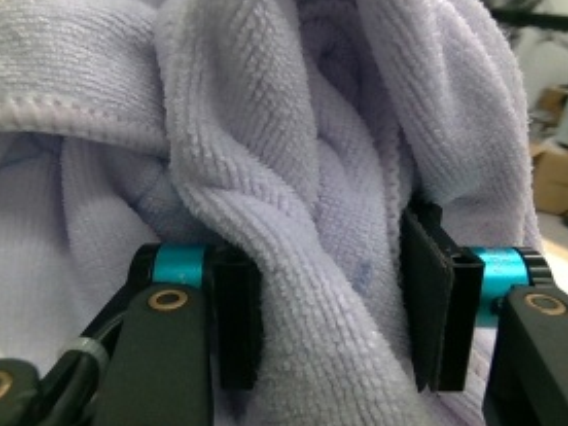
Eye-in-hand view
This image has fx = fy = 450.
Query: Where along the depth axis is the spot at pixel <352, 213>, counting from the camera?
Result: The depth is 8.8 centimetres.
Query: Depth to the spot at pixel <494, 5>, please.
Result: About 124.9 centimetres.
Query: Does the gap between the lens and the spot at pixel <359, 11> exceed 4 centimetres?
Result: Yes
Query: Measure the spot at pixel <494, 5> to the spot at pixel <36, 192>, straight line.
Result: About 144.9 centimetres, straight-line.
